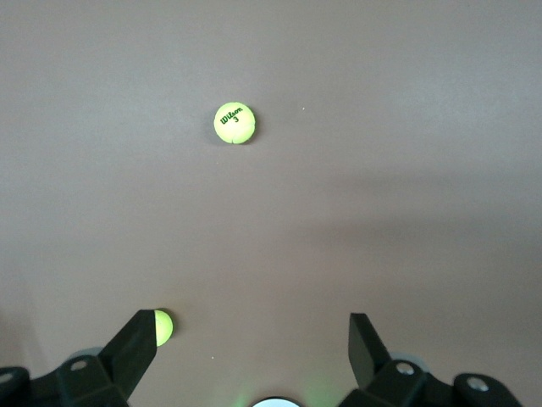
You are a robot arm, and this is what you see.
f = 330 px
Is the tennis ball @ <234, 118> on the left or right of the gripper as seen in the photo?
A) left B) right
A)
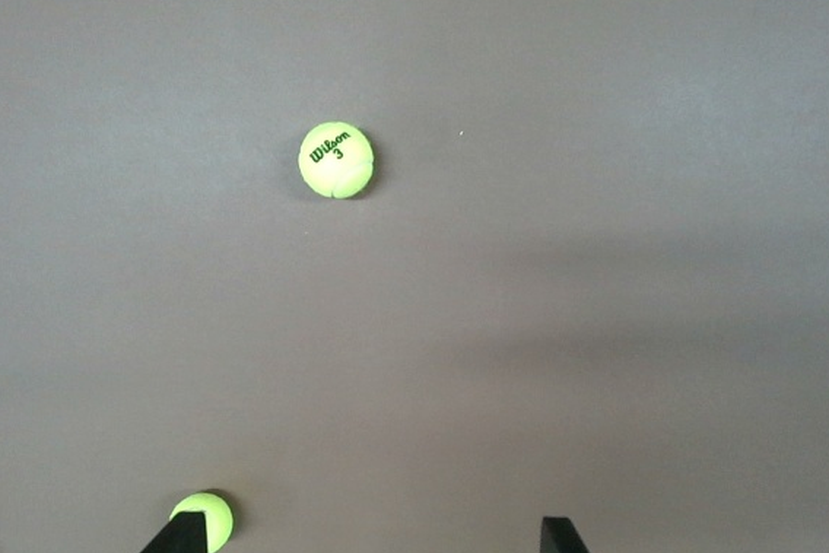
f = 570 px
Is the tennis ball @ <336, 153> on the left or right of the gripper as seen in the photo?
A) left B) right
A)
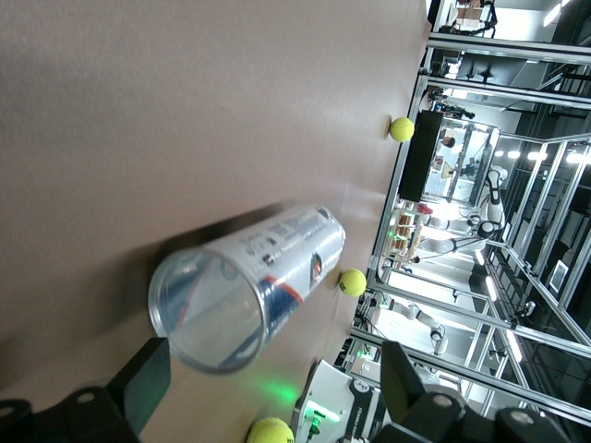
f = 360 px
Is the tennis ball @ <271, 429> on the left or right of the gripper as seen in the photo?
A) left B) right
A)
